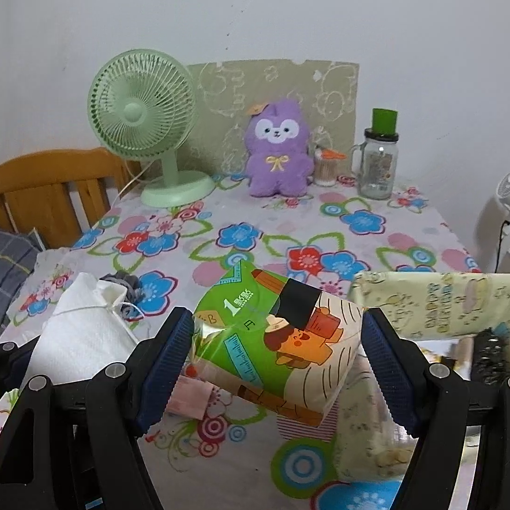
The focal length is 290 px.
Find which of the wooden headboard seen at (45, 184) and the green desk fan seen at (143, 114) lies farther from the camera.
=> The wooden headboard.
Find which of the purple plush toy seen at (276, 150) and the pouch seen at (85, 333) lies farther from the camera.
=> The purple plush toy.
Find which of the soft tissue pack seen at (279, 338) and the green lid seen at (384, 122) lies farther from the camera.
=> The green lid.
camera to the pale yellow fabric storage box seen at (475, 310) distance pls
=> Approx. 9.1 inches.
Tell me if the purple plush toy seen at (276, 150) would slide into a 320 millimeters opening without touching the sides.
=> Yes.
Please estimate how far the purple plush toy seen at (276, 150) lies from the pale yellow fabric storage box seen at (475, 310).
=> Approx. 17.9 inches.
